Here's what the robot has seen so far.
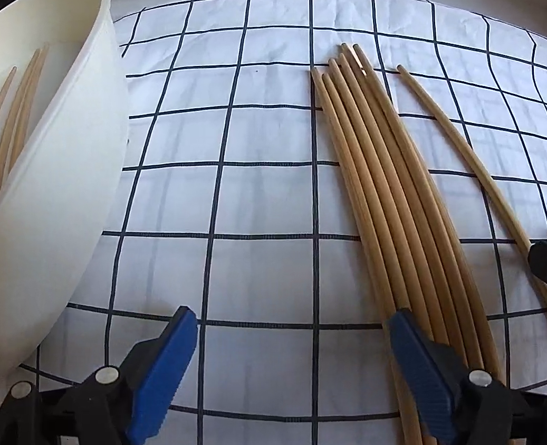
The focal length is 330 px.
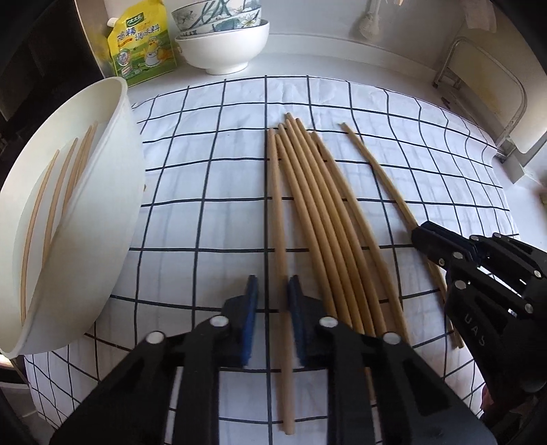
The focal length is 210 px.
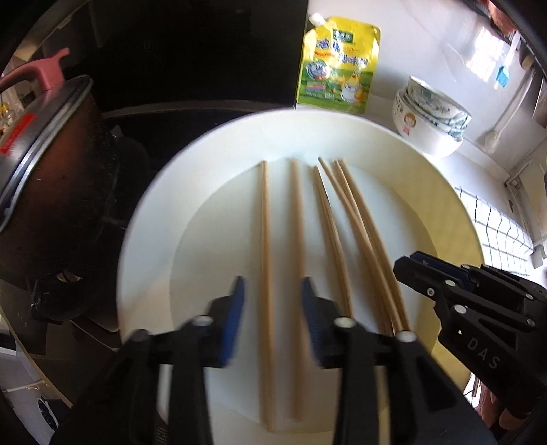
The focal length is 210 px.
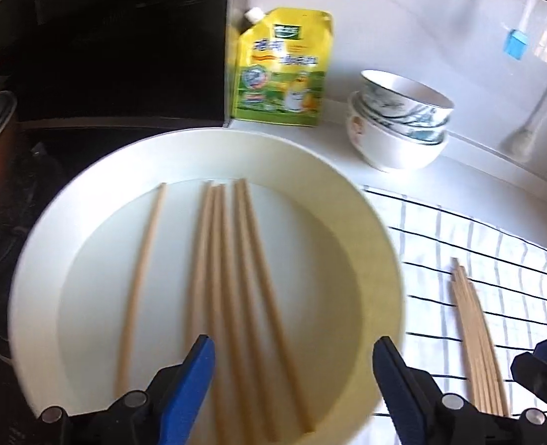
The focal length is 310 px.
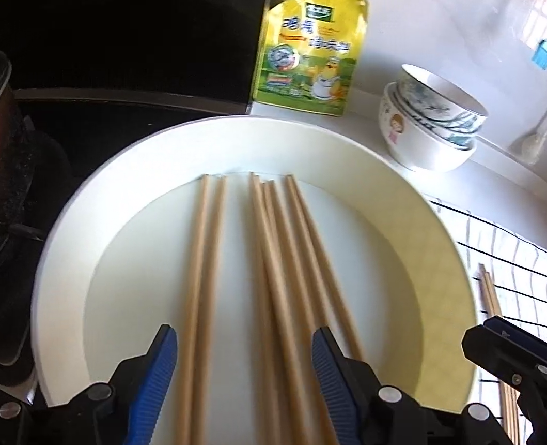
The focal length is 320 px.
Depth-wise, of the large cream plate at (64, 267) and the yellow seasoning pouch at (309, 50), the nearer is the large cream plate.
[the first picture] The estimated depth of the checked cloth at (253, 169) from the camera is 6.3in.
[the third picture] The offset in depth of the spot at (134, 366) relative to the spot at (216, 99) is -9.4in.
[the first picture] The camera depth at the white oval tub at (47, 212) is 3.5in.
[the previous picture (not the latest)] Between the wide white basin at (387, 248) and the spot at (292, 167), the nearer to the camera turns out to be the wide white basin at (387, 248).
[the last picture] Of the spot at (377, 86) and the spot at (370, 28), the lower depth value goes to the spot at (370, 28).
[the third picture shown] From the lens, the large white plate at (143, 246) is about 4.7in away.
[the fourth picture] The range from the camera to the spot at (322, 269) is 10.0in.
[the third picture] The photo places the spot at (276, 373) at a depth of 5.0in.
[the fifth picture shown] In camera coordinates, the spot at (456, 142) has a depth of 12.4in.
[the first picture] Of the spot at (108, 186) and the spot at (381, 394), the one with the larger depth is the spot at (108, 186).
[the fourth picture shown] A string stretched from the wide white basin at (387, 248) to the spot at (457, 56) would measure 13.2in.
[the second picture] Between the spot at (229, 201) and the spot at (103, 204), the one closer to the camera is the spot at (103, 204).
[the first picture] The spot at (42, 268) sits 3.8in from the camera.
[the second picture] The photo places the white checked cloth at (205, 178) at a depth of 6.3in.
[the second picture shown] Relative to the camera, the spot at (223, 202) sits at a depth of 5.9in.
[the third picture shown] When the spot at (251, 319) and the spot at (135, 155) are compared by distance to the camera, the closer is the spot at (251, 319).
